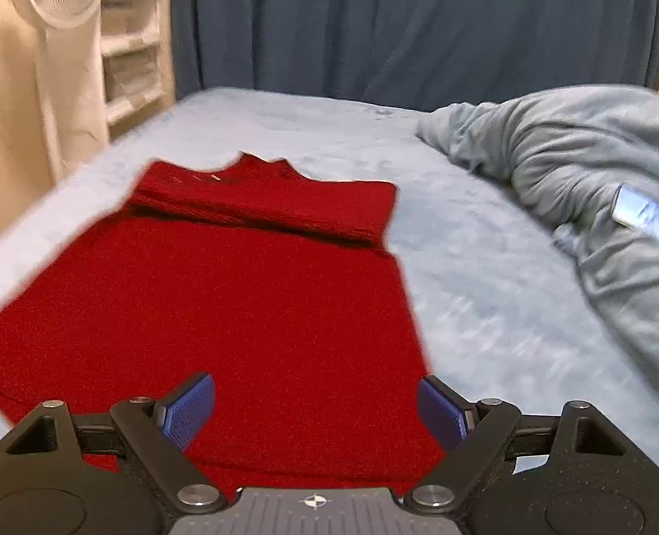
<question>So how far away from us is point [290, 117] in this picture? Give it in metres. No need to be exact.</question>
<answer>1.21 m</answer>
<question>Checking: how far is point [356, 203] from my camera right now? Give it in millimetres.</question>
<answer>650 mm</answer>
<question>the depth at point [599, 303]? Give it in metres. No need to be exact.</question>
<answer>0.52 m</answer>
